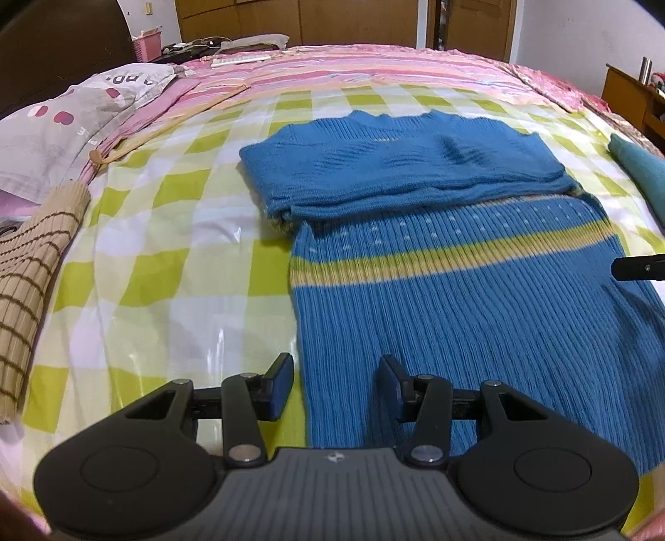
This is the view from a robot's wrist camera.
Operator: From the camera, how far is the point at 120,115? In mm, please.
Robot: I'd estimate 418 millimetres.
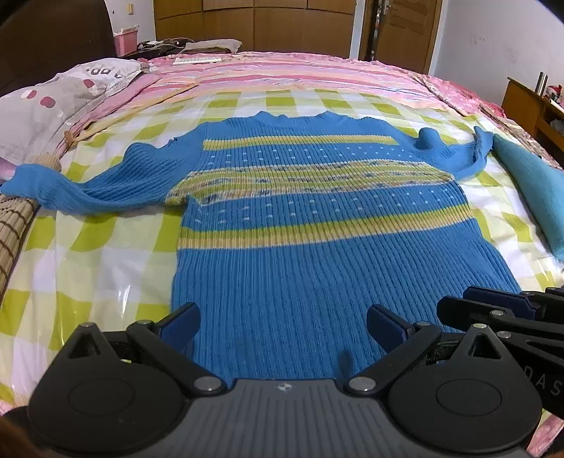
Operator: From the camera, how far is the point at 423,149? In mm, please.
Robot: I'd estimate 347 millimetres.
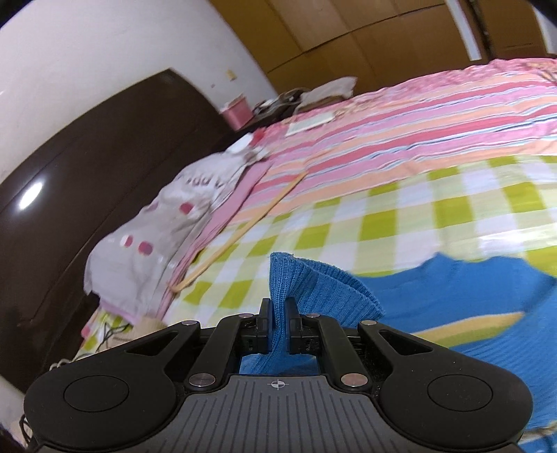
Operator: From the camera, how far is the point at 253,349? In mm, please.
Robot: I'd estimate 93 millimetres.
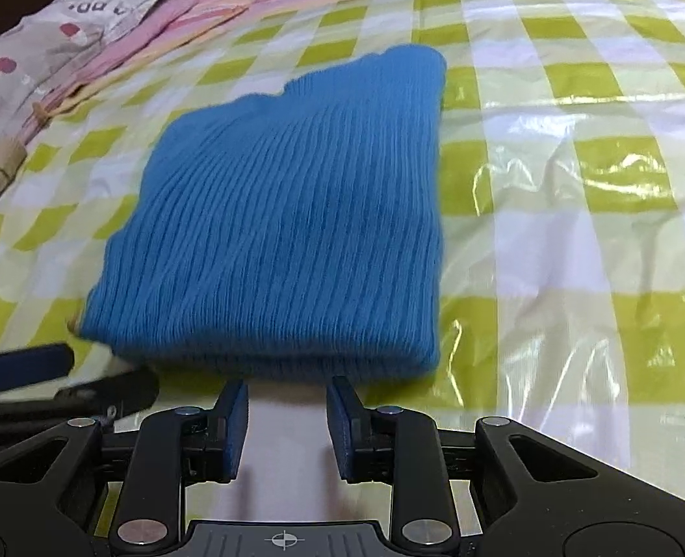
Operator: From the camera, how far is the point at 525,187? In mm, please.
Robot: I'd estimate 255 millimetres.
